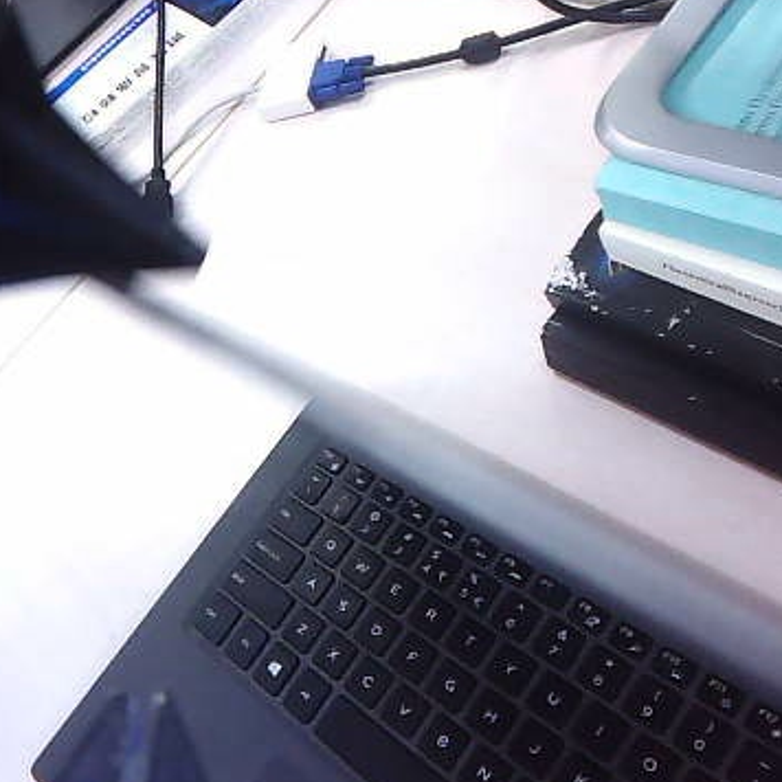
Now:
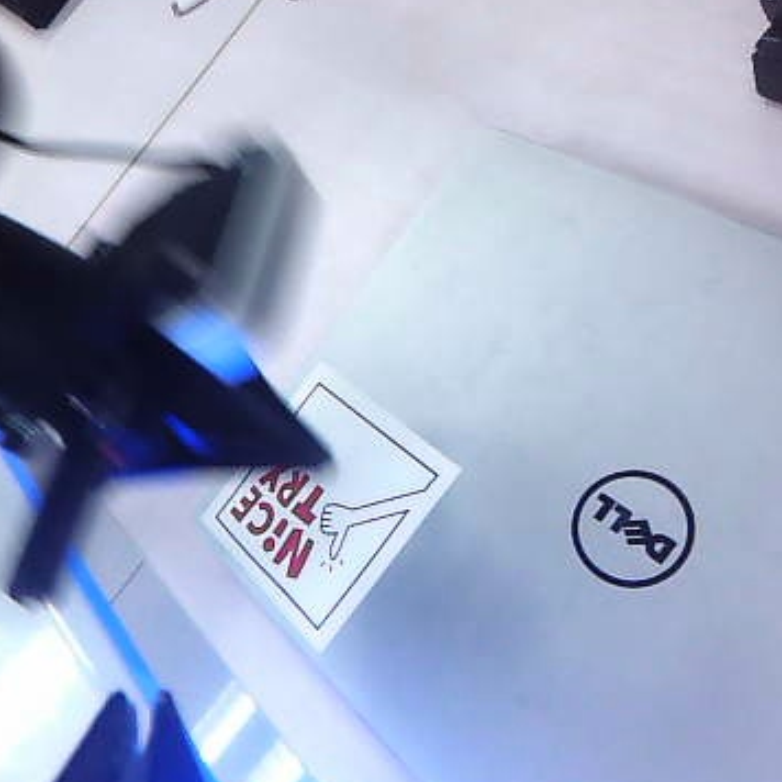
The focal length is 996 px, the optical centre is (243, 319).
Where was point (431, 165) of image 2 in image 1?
[273, 405]
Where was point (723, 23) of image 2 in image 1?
[520, 299]
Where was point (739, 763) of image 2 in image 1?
out of view
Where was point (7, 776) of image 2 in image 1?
out of view
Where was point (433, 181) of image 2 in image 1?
[274, 420]
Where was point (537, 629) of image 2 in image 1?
out of view
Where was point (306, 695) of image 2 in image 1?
out of view
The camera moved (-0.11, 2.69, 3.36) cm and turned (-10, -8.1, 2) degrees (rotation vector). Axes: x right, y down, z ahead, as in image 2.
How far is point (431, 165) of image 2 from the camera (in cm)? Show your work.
Same point in image 1: (273, 405)
Lens distortion: small
With the camera's turn undone = (273, 405) rotated by (10, 8.1, -2) degrees = (416, 227)
Disparity in y = 227 - 165 = 62 px
Pixels from centre = 227 - 319 = -92 px
Depth = (focal length * move down - pixels from centre * move ahead) / disparity = (996 * 2.69 - (-92) * 3.36) / 62 = (2679.24 - (-309.12)) / 62 = 2988.36 / 62 = 48.2 cm
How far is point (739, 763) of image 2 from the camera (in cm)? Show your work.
Same point in image 1: out of view, so can't triangulate
Depth ~ 29.6 cm
